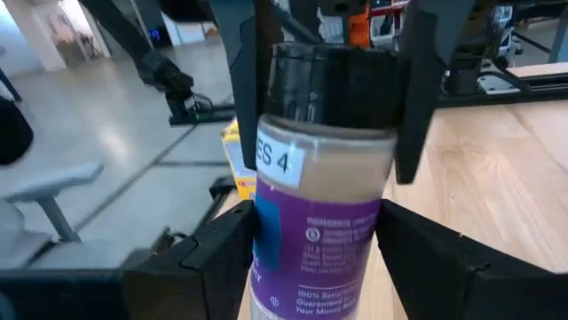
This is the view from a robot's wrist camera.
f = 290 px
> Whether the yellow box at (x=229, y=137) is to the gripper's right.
No.
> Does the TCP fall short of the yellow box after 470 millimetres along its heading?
No.
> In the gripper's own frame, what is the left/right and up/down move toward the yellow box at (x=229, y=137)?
70 millimetres to the left, then 27 millimetres down.
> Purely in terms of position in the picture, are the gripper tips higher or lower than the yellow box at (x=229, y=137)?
Lower.
